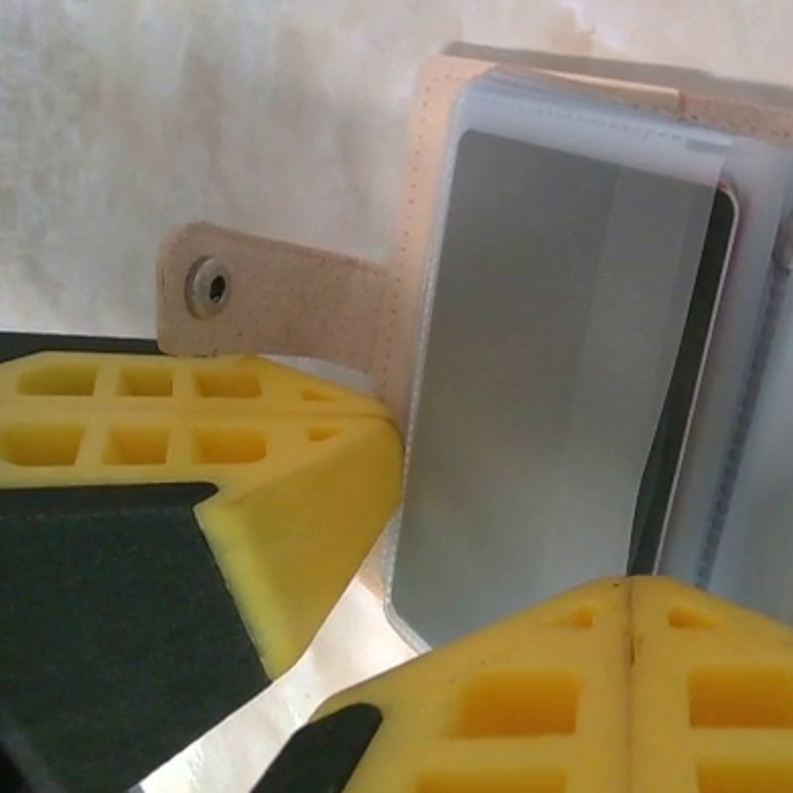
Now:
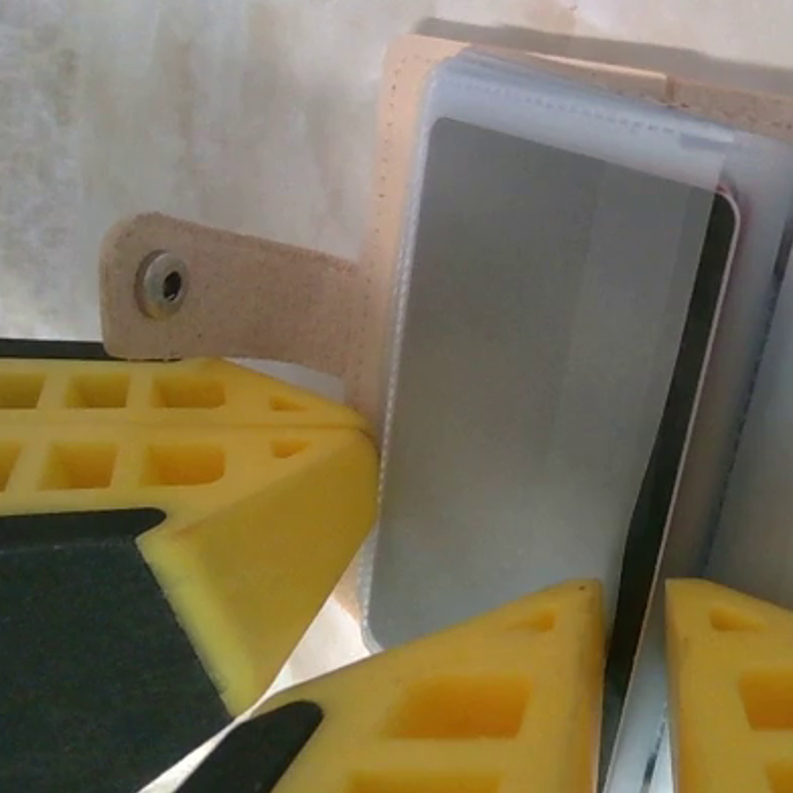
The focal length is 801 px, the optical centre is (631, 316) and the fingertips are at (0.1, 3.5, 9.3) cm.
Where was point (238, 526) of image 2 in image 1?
[280, 499]
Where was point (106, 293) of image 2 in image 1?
[161, 295]
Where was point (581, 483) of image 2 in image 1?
[593, 468]
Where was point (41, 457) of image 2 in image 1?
[103, 437]
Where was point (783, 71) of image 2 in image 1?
[780, 87]
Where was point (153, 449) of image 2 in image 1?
[200, 431]
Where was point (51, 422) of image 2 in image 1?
[108, 408]
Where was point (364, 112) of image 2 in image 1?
[392, 126]
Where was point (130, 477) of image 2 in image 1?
[183, 455]
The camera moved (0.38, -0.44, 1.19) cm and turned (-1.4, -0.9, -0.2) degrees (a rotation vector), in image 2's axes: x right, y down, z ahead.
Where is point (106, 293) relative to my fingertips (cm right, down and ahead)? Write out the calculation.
In image 1: (161, 295)
Lens distortion: small
Without the rotation = (161, 295) rotated by (1.4, 0.9, 0.2) degrees = (177, 274)
Parallax in x = 177 − 106 = 71 px
Pixels from centre = 177 − 631 = -454 px
Depth = (focal length × move right − pixels from centre × move ahead) ÷ parallax = (801 × 0.38 − (-454) × 1.19) ÷ 71 = (304.38 − (-540.26)) ÷ 71 = 844.64 ÷ 71 = 11.9 cm
Right of the camera = (x − centre x) × depth ÷ focal length = (106 − 631) × 11.9 ÷ 801 = -7.8 cm
Down from the camera = (y − centre y) × depth ÷ focal length = (293 − 316) × 11.9 ÷ 801 = -0.3 cm
From the fingertips = (right, down, depth) − fingertips = (-7.8, -0.3, 11.9) − (0.1, 3.5, 9.3) = (-7.9, -3.8, 2.6) cm
Between the fingers? no
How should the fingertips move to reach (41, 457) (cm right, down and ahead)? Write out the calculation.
In image 1: (103, 437)
Lens distortion: small
Without the rotation = (103, 437) rotated by (1.4, 0.9, 0.2) degrees = (122, 414)
Parallax in x = 122 − 41 = 81 px
Pixels from centre = 122 − 631 = -509 px
Depth = (focal length × move right − pixels from centre × move ahead) ÷ parallax = (801 × 0.38 − (-509) × 1.19) ÷ 81 = (304.38 − (-605.71)) ÷ 81 = 910.09 ÷ 81 = 11.2 cm
Right of the camera ≈ -8.4 cm
Down from the camera ≈ 2.0 cm
From the fingertips = (right, down, depth) − fingertips = (-8.4, 2.0, 11.2) − (0.1, 3.5, 9.3) = (-8.5, -1.5, 1.9) cm
Between the fingers? no
